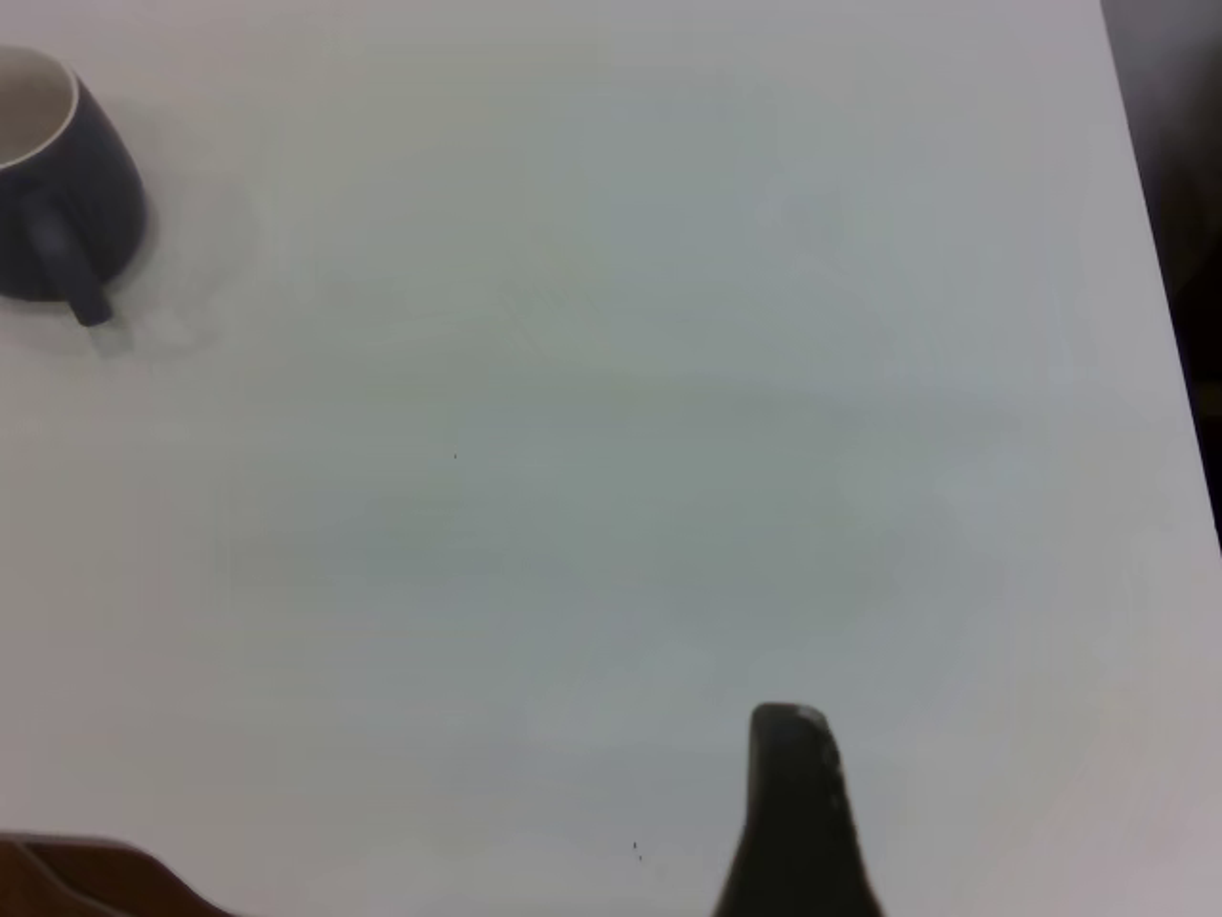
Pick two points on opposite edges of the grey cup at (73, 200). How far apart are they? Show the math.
Real size ~ 10.6 cm
Opposite edges: (73, 71), (73, 312)
Apparent size = 312 - 71 = 241 px
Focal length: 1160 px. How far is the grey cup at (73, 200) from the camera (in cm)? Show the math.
Depth = focal length * real size / apparent size = 1160 * 10.6 / 241 = 51.0 cm
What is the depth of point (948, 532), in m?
0.521
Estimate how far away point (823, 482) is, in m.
0.532
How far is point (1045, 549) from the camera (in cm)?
51.8
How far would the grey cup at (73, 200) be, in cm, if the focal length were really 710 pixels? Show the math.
Depth = focal length * real size / apparent size = 710 * 10.6 / 241 = 31.2 cm
